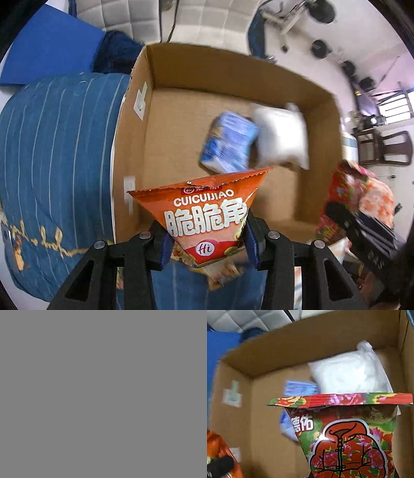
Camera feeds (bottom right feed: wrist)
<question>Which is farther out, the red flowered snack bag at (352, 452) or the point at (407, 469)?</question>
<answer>the point at (407, 469)</answer>
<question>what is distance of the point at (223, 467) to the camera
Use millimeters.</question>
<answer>That's 148 millimetres.</answer>
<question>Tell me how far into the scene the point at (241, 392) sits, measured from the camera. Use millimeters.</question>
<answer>I'd estimate 340 millimetres.</answer>
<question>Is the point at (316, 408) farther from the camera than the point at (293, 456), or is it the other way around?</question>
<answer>the point at (293, 456)</answer>
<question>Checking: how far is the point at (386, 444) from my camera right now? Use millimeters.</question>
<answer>The depth is 75 millimetres.</answer>
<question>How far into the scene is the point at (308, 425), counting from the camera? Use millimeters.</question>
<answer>Maybe 87 millimetres.</answer>
